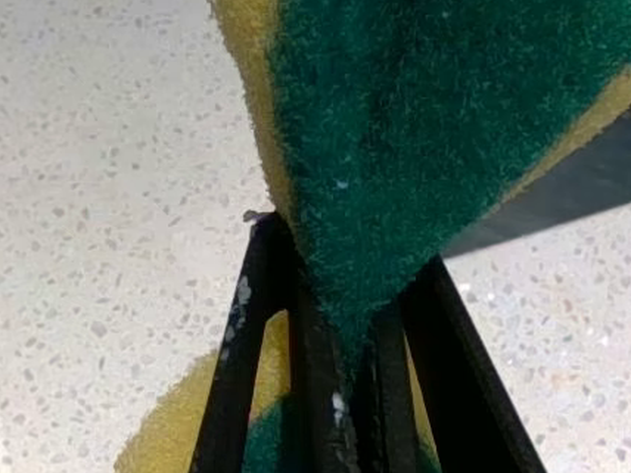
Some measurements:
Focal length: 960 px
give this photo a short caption gripper pinching a two-tone cloth
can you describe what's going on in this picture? a black gripper is pinching a fuzzy green and yellow cloth above a pale speckled surface. part of the cloth hangs toward the top of the view, and more green and yellow fabric shows behind the gripper at the bottom. there's also a dark grey area over on the right.
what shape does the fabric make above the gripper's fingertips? a funnel, narrowing toward the bottom
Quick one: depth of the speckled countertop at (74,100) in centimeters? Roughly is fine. Around 39 centimetres.
